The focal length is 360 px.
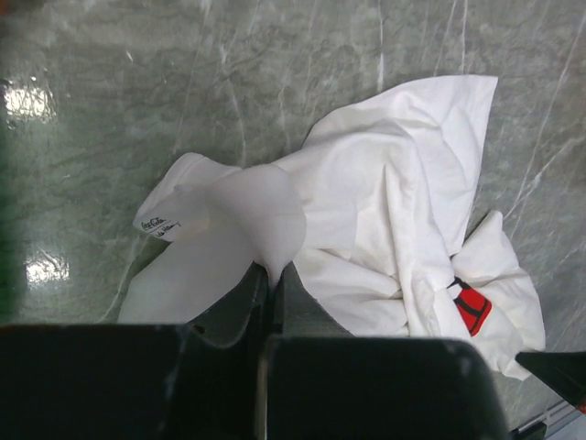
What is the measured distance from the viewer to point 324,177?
0.869ft

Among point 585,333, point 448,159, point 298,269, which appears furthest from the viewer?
point 585,333

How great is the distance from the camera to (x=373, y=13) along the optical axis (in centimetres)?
26.9

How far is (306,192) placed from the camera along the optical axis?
26.0 cm

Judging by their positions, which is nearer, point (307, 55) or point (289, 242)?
point (289, 242)

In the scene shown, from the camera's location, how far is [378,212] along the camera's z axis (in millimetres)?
307

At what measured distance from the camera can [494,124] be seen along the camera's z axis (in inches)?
14.65

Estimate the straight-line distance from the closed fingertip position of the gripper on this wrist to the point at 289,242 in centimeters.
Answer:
1.1

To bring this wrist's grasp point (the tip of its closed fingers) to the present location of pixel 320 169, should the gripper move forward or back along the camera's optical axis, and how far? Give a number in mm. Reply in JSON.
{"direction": "forward", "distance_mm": 113}

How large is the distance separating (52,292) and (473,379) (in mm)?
244

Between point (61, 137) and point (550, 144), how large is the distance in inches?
19.89

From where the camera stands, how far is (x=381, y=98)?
0.949ft

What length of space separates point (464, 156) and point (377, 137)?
124 millimetres

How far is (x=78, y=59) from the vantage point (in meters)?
0.190

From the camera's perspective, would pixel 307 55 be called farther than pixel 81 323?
Yes

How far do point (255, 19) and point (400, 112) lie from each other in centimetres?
14.1

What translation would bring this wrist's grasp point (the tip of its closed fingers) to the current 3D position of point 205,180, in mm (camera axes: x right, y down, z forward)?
(-49, -44, 78)

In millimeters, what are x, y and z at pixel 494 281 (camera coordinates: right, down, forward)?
(239, 70, 417)

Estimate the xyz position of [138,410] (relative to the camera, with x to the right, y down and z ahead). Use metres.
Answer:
(-0.013, 0.016, 0.030)

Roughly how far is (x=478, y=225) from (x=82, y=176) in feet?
1.273

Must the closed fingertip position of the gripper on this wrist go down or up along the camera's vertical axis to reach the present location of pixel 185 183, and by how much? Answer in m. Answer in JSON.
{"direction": "up", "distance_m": 0.042}

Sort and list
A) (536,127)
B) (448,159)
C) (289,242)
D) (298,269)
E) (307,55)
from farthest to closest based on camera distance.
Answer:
1. (536,127)
2. (448,159)
3. (298,269)
4. (307,55)
5. (289,242)

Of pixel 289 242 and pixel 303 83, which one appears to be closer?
pixel 289 242

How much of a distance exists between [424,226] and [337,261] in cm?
8.8

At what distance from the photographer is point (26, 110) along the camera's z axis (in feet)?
0.607

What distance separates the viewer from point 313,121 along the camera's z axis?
26.8 centimetres

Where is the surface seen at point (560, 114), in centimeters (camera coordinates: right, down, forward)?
(32.5, -13.0, 42.7)
